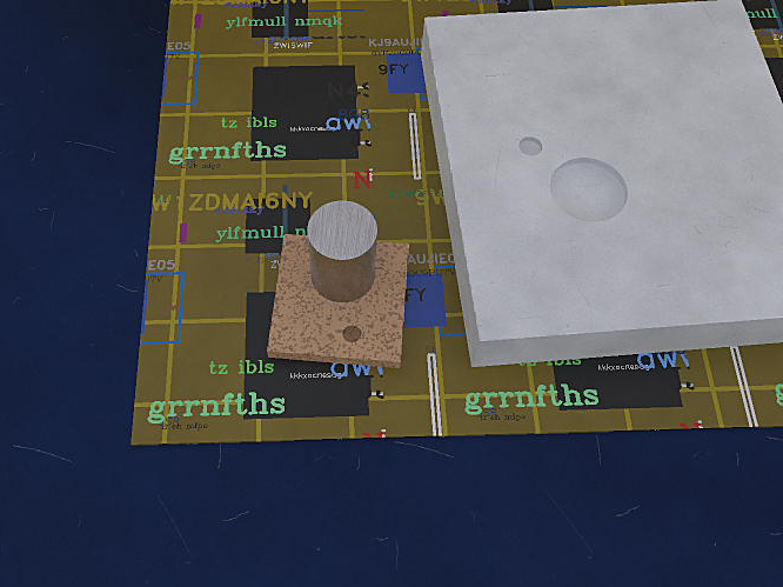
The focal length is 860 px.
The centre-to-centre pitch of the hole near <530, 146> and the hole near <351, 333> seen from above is 6 in.
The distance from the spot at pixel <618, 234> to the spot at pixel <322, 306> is 6 in.
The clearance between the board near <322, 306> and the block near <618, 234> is 1 in.
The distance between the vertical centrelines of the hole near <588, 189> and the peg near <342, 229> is 5 in.
